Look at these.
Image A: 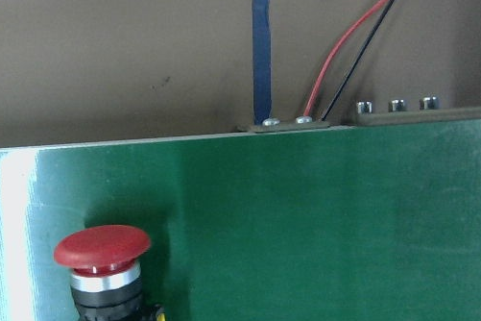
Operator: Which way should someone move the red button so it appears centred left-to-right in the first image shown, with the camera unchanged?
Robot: right
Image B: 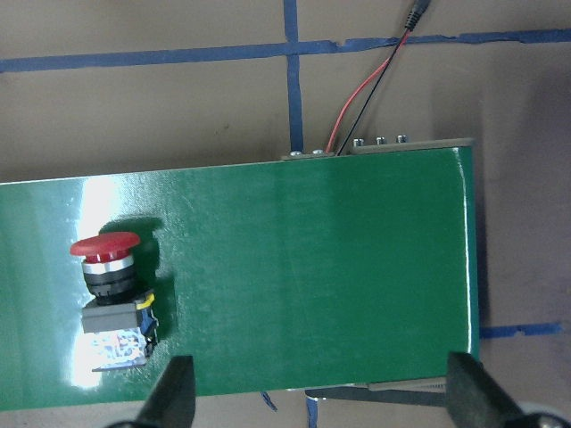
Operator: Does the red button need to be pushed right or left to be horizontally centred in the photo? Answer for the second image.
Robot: right
